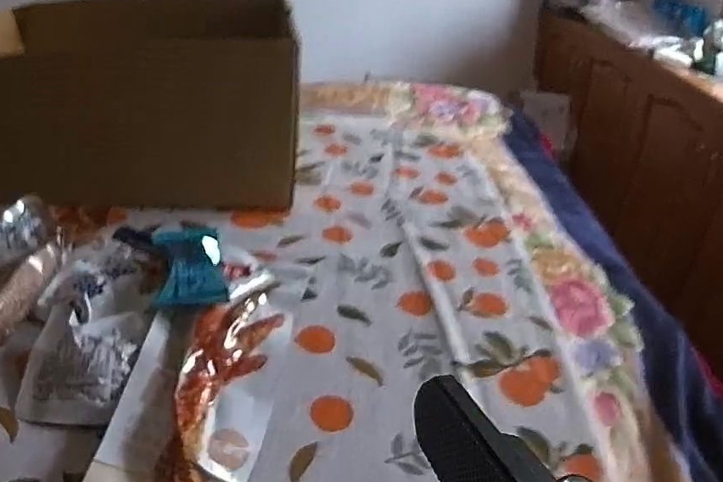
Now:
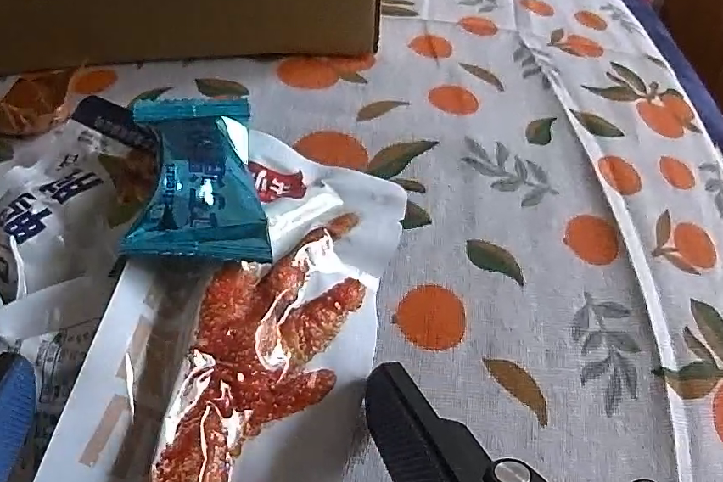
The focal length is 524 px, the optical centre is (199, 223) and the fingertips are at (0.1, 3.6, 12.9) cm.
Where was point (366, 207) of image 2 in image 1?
[287, 279]
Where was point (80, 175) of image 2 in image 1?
[122, 267]
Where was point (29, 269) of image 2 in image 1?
[94, 312]
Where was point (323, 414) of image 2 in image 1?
[261, 375]
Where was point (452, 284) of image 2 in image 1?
[328, 325]
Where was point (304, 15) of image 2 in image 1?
[246, 182]
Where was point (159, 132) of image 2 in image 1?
[168, 247]
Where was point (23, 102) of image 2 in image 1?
[72, 223]
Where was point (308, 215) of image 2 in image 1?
[253, 285]
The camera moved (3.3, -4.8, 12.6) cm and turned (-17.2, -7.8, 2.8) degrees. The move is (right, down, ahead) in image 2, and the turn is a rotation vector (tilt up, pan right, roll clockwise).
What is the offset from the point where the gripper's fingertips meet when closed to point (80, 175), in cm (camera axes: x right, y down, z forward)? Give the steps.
Same point in image 1: (122, 267)
Lens distortion: small
Corrected for the turn = (122, 267) rotated by (17.2, 7.8, -2.8) degrees = (192, 110)
Disparity in x = 192 - 80 = 112 px
Pixels from centre = 192 - 199 = -7 px
Depth = (focal length * move right - pixels from centre * move ahead) / disparity = (524 * 3.3 - (-7) * 12.6) / 112 = (1729.2 - (-88.2)) / 112 = 1817.4 / 112 = 16.2 cm
Right of the camera = (x - centre x) * depth / focal length = (80 - 199) * 16.2 / 524 = -3.7 cm
Down from the camera = (y - centre y) * depth / focal length = (175 - 223) * 16.2 / 524 = -1.5 cm
Offset = (right, down, depth) - fingertips = (-3.7, -1.5, 16.2) - (0.1, 3.6, 12.9) = (-3.8, -5.1, 3.3) cm
Would the fingertips close on that exact spot? no
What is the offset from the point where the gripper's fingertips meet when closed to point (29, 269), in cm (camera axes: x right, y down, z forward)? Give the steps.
Same point in image 1: (94, 312)
Lens distortion: small
Corrected for the turn = (94, 312) rotated by (17.2, 7.8, -2.8) degrees = (168, 156)
Disparity in x = 168 - 29 = 139 px
Pixels from centre = 168 - 199 = -31 px
Depth = (focal length * move right - pixels from centre * move ahead) / disparity = (524 * 3.3 - (-31) * 12.6) / 139 = (1729.2 - (-390.6)) / 139 = 2119.8 / 139 = 15.3 cm
Right of the camera: about -5.2 cm
Down from the camera: about 1.4 cm
Offset = (right, down, depth) - fingertips = (-5.2, 1.4, 15.3) - (0.1, 3.6, 12.9) = (-5.3, -2.2, 2.4) cm
Would the fingertips close on that exact spot? no
